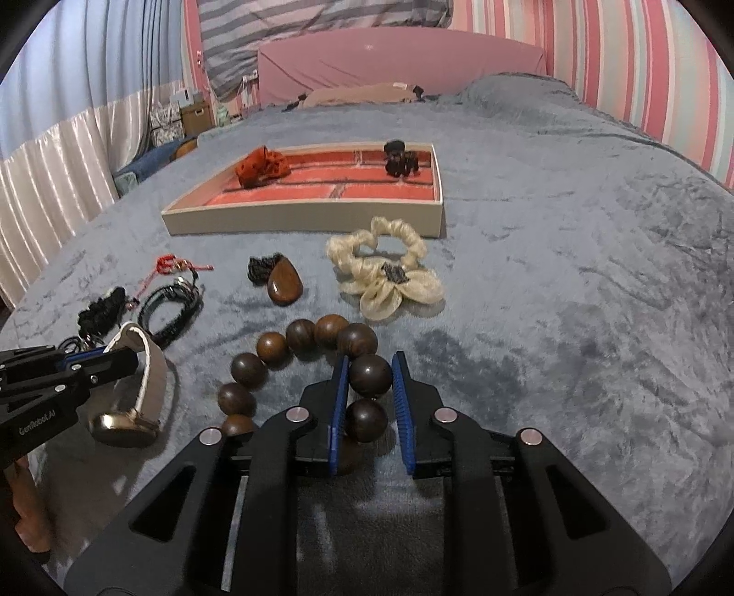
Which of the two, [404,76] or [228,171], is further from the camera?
[404,76]

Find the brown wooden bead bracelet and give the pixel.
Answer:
(317, 362)

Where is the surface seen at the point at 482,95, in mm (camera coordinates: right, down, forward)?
(594, -1011, 1114)

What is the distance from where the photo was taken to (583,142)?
1.462ft

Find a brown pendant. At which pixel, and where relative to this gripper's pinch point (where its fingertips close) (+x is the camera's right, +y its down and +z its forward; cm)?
(286, 287), offset (-5.8, -4.0, 6.5)

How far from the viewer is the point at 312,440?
0.07 metres

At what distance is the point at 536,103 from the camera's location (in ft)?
2.34

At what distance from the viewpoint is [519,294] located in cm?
18.7

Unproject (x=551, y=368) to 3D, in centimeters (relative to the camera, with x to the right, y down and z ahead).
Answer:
(11.1, 4.6, 14.1)

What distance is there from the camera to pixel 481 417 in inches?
5.00

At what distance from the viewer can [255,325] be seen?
179 millimetres

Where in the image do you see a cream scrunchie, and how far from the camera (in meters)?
(386, 271), 0.182 meters

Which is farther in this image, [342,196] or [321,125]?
[321,125]

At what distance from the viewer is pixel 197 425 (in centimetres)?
12.6

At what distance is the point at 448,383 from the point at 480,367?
0.071 feet

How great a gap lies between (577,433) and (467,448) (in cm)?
10.9

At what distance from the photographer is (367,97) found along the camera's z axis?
1.33m

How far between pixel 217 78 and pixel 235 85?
0.17m

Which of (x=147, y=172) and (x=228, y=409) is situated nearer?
(x=228, y=409)

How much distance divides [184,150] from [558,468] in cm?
220.8
